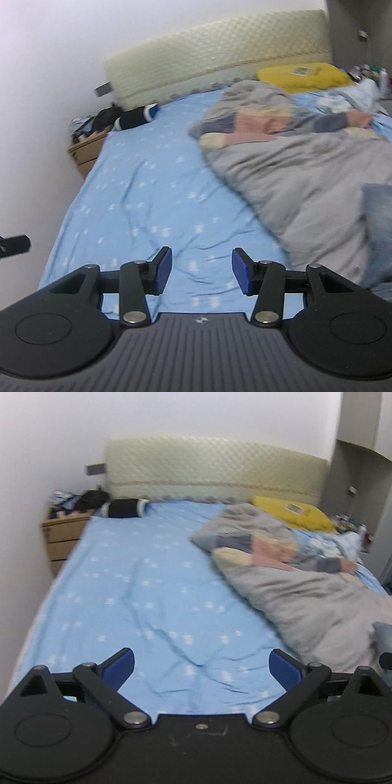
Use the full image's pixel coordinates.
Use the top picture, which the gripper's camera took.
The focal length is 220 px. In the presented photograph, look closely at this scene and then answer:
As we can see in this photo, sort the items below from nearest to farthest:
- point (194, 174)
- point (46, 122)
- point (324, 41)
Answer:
point (194, 174) < point (324, 41) < point (46, 122)

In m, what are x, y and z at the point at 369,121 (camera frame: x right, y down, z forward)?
(0.731, -0.321, 0.715)

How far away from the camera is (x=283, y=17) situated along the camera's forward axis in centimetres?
109.5

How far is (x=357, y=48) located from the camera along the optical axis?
1.08m

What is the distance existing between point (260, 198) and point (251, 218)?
106mm

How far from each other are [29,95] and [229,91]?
139.6 cm

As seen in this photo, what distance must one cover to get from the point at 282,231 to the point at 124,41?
5.609 ft

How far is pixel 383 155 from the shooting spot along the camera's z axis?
0.47m

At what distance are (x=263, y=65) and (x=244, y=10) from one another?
1.436ft

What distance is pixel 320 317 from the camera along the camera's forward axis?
2.04 inches

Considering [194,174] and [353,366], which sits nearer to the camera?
[353,366]

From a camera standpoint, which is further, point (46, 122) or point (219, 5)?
point (46, 122)

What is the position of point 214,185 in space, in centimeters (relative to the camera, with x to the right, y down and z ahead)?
(6.5, -3.5, 77.2)

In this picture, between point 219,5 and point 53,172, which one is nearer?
point 219,5

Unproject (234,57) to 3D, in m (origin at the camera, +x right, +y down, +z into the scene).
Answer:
(0.258, -0.950, 1.338)

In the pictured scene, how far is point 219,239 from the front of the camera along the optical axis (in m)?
0.61

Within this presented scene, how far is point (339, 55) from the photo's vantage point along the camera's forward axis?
1.17m

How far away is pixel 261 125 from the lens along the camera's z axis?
2.672 feet

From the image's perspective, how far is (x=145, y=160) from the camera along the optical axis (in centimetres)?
106.5

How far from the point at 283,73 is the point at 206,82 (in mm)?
545

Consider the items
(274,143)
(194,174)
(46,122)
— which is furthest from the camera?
(46,122)

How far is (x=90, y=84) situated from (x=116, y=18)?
614 millimetres

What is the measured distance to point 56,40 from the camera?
4.235ft
